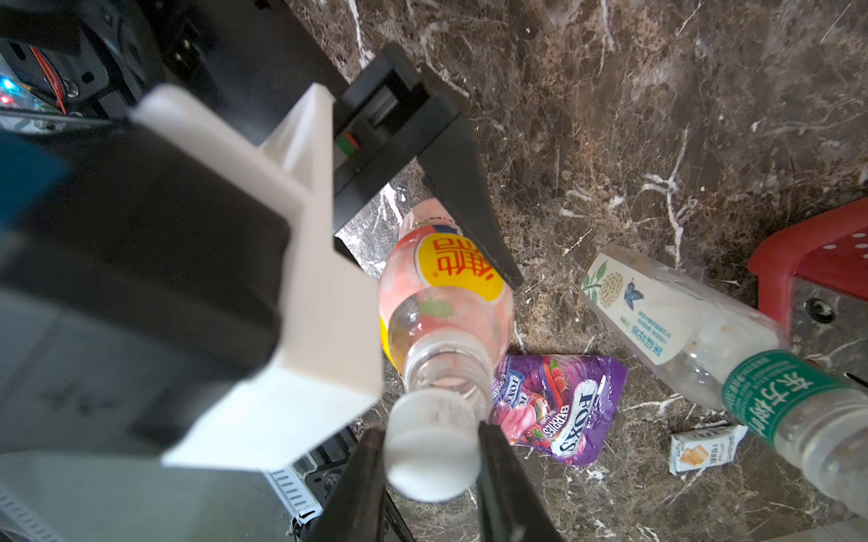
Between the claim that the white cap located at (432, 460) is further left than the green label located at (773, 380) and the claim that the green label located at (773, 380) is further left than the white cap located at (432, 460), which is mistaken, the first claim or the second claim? The second claim.
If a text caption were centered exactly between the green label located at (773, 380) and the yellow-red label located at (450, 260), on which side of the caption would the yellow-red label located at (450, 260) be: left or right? Left.
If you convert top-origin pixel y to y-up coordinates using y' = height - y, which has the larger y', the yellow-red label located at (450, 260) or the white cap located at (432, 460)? The yellow-red label.
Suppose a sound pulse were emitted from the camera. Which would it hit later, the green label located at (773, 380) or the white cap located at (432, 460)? The green label.
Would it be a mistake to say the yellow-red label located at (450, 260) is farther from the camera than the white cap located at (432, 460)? No.
